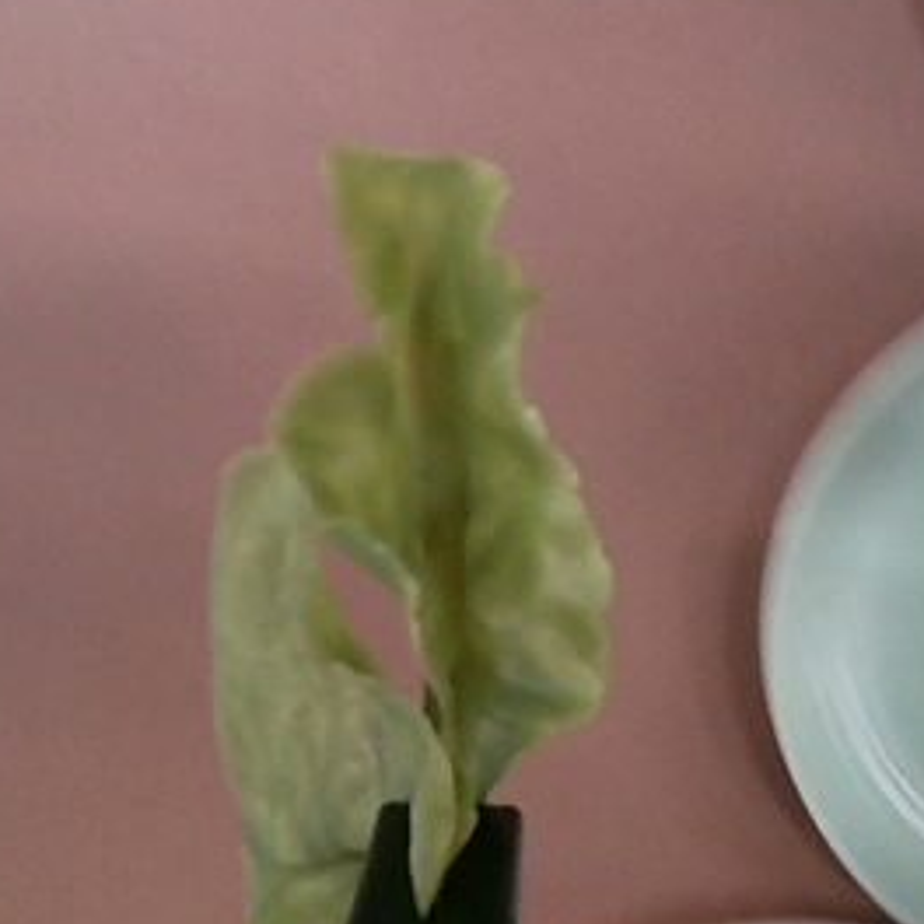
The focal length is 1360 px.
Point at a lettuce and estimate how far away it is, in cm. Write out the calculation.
Location: (407, 460)
Endpoints: (393, 157), (423, 905)
Span in the image = √((423 - 393)² + (905 - 157)²) = 749 px
Real span ≈ 7.8 cm
Depth = focal length · real span / span in the image = 1360 · 7.8 / 749 = 14.2 cm
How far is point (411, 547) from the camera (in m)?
0.15
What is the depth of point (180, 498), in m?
0.40
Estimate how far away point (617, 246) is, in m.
0.37
